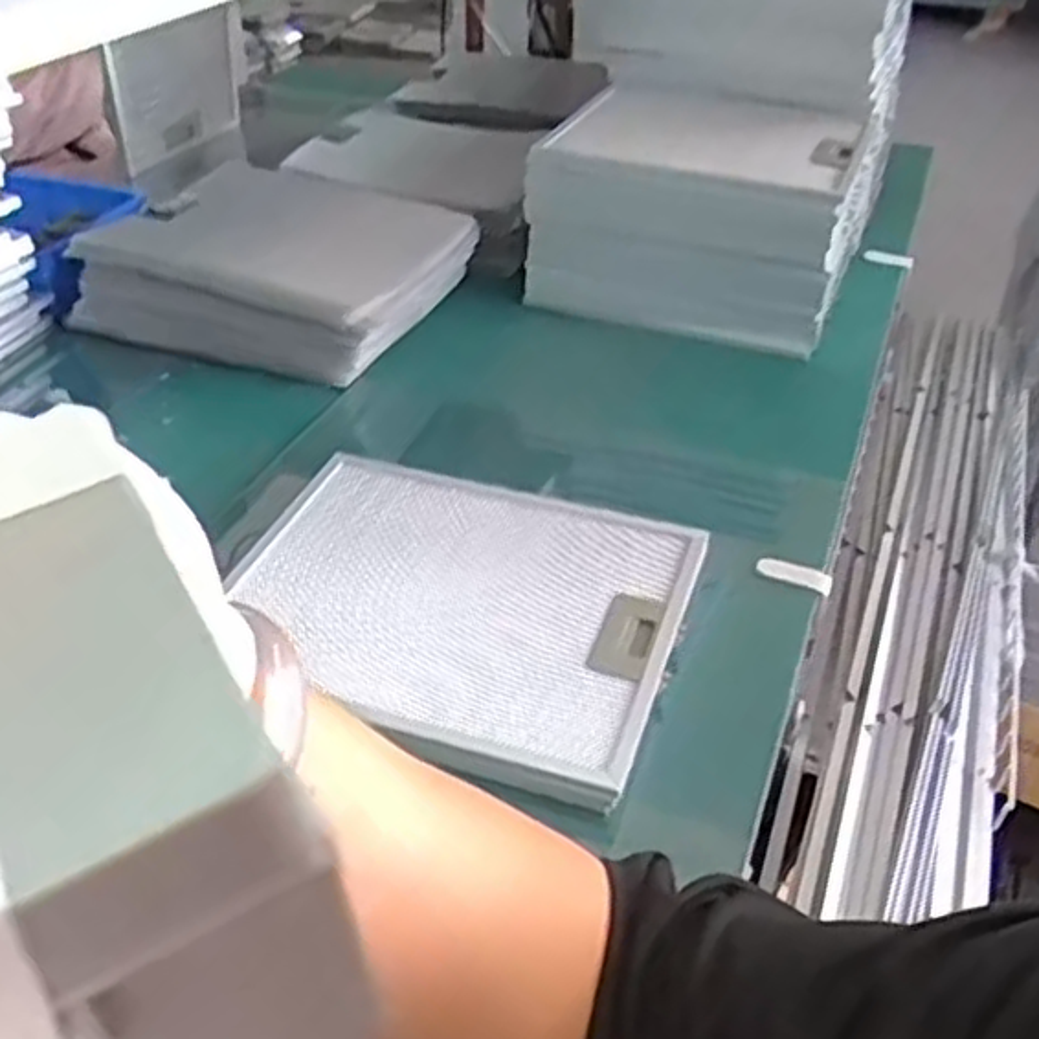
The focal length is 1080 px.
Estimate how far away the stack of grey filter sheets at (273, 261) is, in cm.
120.4
